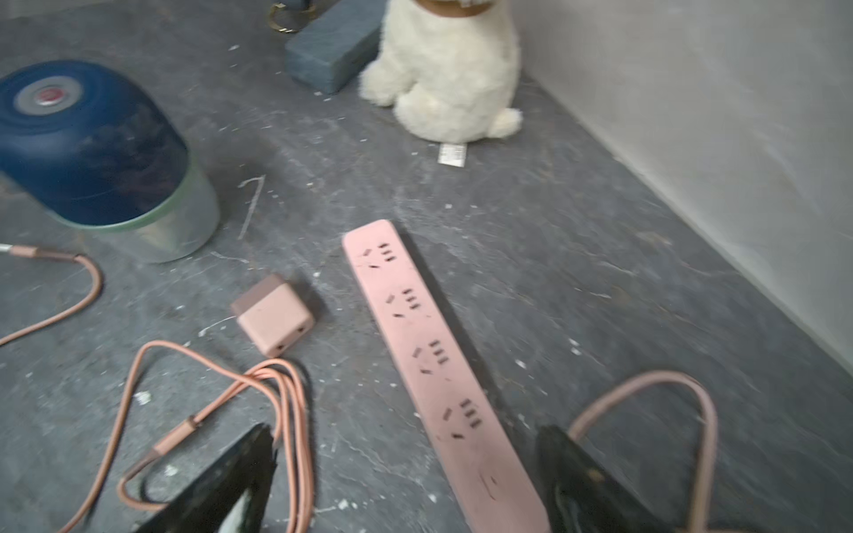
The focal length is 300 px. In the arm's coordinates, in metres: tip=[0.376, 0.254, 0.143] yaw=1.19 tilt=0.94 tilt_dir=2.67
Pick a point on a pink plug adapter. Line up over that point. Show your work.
Pink plug adapter: pixel (273, 317)
Spot straight below the gripper: (386, 433)
Gap right in the picture ≈ -0.087 m
Gap up in the picture ≈ 0.069 m
Picture right, in the arm's axes = (cos(yaw), sin(yaw)) = (cos(1.19), sin(1.19)) = (0.372, 0.928)
Picture up, in the arm's axes = (-sin(yaw), cos(yaw)) = (-0.928, 0.372)
Move = gap right · picture right + gap up · picture up = -0.087 · (0.372, 0.928) + 0.069 · (-0.928, 0.372) = (-0.096, -0.055) m
New position = tip + move = (0.376, 0.254) + (-0.096, -0.055) = (0.280, 0.199) m
Distance to move = √((-0.096)² + (-0.055)²) = 0.111 m
Lined up before moving (within 0.02 m)? 0.111 ≥ 0.02, so no
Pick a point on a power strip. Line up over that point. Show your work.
Power strip: pixel (484, 469)
Spot straight below the gripper: (386, 433)
Gap right in the picture ≈ 0.062 m
Gap up in the picture ≈ -0.018 m
Picture right, in the arm's axes = (cos(yaw), sin(yaw)) = (cos(1.19), sin(1.19)) = (0.372, 0.928)
Picture up, in the arm's axes = (-sin(yaw), cos(yaw)) = (-0.928, 0.372)
Move = gap right · picture right + gap up · picture up = 0.062 · (0.372, 0.928) + (-0.018) · (-0.928, 0.372) = (0.040, 0.051) m
New position = tip + move = (0.376, 0.254) + (0.040, 0.051) = (0.416, 0.305) m
Distance to move = √(0.040² + 0.051²) = 0.065 m
Lined up before moving (within 0.02 m)? 0.065 ≥ 0.02, so no
